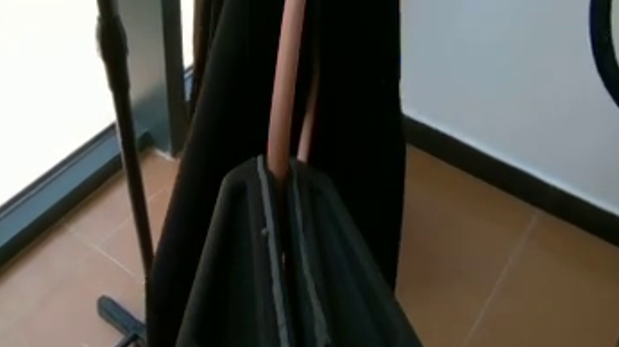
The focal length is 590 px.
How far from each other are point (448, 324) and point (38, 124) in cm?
113.3

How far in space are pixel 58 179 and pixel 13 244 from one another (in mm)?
213

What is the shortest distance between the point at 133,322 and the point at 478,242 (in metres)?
0.888

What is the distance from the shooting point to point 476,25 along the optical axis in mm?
1438

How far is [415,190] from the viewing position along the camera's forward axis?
163.7 centimetres

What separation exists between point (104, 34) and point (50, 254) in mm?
933

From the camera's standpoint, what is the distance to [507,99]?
59.49 inches

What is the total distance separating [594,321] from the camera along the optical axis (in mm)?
1424

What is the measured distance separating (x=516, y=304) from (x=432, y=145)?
20.15 inches

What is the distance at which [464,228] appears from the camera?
5.146 feet

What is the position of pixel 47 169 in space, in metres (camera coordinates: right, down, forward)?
(-0.727, -0.015, 1.521)

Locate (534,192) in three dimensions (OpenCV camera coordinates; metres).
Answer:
(0.583, 0.052, 1.614)

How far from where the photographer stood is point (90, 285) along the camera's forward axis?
1301 mm

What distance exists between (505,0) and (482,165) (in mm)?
465

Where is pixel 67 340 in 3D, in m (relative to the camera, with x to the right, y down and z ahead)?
(-0.536, 0.369, 1.199)

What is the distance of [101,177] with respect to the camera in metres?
1.513

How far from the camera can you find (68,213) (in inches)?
56.48

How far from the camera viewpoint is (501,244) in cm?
154.8
